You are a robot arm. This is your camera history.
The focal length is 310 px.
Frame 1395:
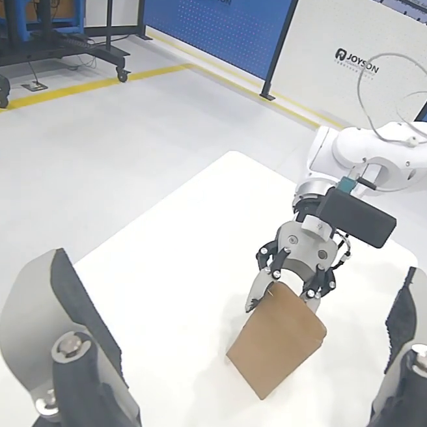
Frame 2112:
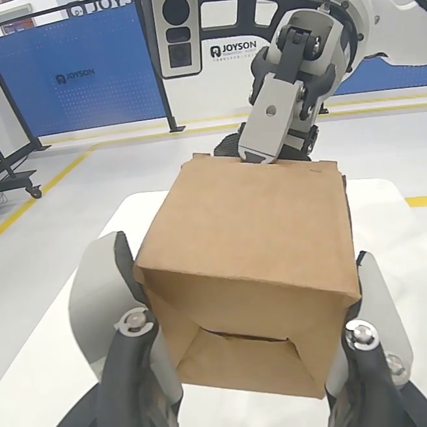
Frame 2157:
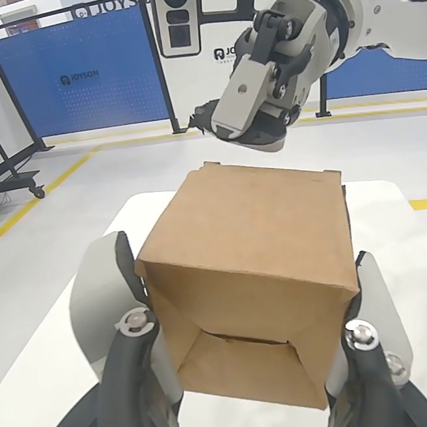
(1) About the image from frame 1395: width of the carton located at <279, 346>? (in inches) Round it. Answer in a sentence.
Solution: In reality, the carton located at <279, 346> is 3 in wide.
